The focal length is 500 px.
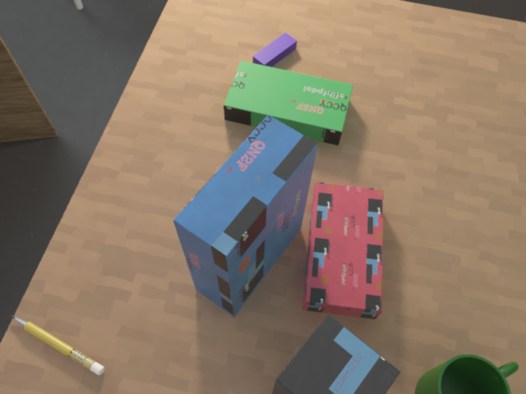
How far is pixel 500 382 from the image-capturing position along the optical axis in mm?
523

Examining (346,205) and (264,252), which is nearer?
(264,252)

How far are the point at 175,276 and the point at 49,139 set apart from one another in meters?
1.404

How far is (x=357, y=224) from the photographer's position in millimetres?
651

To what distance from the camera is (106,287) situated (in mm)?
643

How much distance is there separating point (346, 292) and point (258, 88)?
13.35 inches

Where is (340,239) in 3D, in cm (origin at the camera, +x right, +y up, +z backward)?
(10.0, -5.5, -64.1)

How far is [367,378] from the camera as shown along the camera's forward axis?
0.401 meters

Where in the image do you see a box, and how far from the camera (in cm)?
(247, 213), 46.5 cm

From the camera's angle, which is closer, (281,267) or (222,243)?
(222,243)

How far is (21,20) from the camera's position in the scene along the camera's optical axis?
213.1 cm

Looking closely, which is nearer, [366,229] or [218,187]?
[218,187]

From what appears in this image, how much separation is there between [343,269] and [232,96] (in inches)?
12.27

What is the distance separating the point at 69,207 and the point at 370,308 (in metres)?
0.430

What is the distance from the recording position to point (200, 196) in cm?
47.3

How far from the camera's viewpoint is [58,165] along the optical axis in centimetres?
178.7

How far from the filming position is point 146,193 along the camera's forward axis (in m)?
0.710

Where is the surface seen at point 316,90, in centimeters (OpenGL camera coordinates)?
(8.1, 16.2, -75.8)
